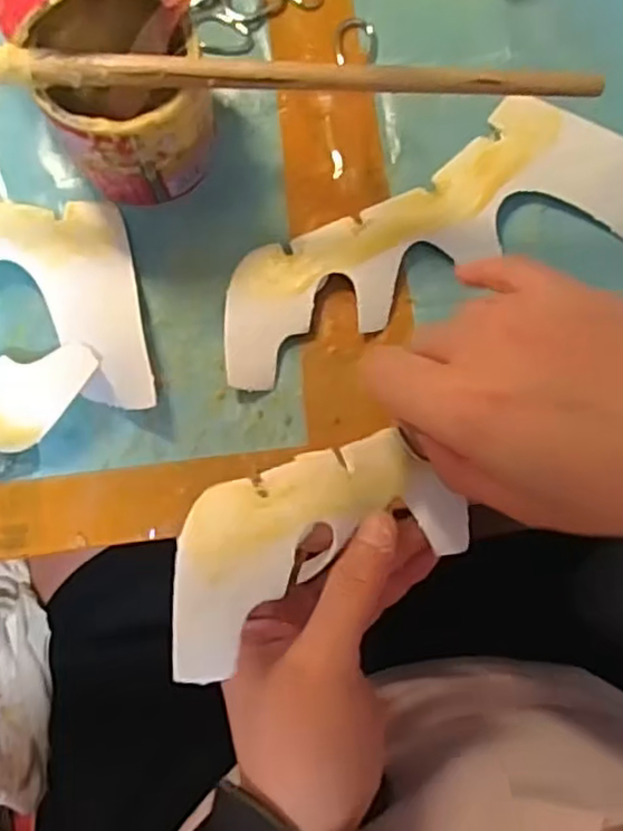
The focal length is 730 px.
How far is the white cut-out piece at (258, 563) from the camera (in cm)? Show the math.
Edge pixels: (172, 664), (468, 503)
Actual span ≈ 12.1 cm
Span in the image = sqrt((468 - 172)^2 + (664 - 503)^2) = 337 px
Depth = focal length * actual span / span in the image = 730 * 12.1 / 337 = 26.2 cm
